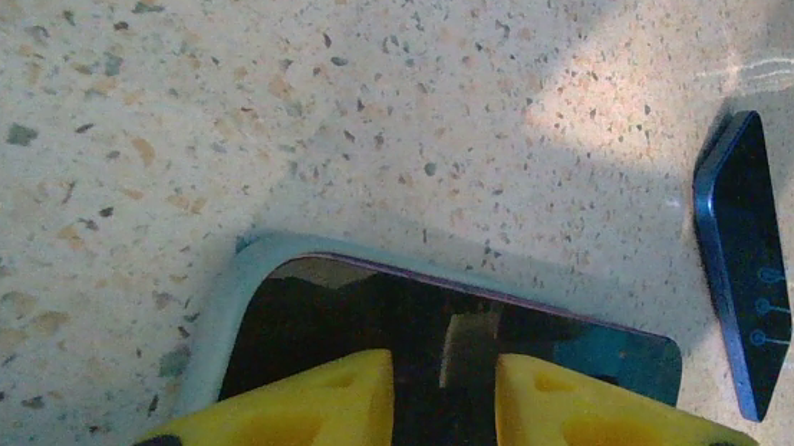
- How far should you strafe to line up with the blue-edged phone @ 732,187? Reply in plain English.
- Laterally, the blue-edged phone @ 732,187 lies away from the gripper tips by 123 mm to the right.
- How far ahead of the fingertips, in the direction they point, is the blue-edged phone @ 732,187? Reply in plain English.
- Along where the gripper points, the separation between its tips and the blue-edged phone @ 732,187 is 144 mm.
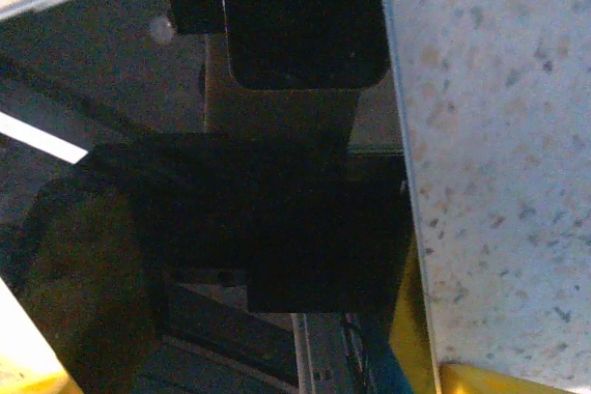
- How far should you strafe to line up with the black phone @ 297,34? Reply in plain English.
- Laterally, the black phone @ 297,34 lies away from the gripper tips by 4 mm to the right.
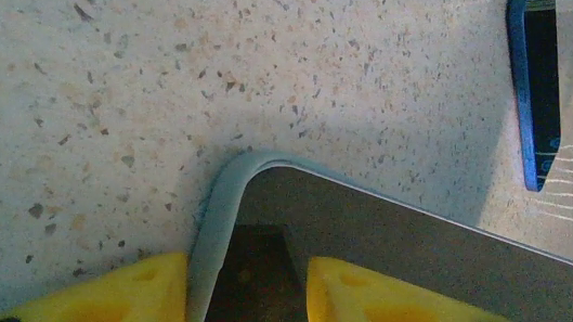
- How far should you strafe to line up with the phone @ 532,31? Reply in plain English.
- Laterally, the phone @ 532,31 lies away from the gripper tips by 175 mm to the right.
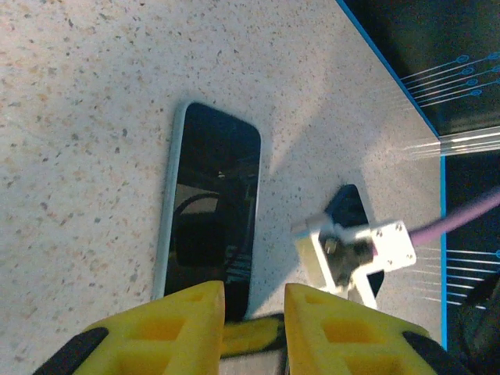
- How far should you strafe to line up with the phone @ 207,226? Reply in plain English.
- Laterally, the phone @ 207,226 lies away from the gripper tips by 32 mm to the left.
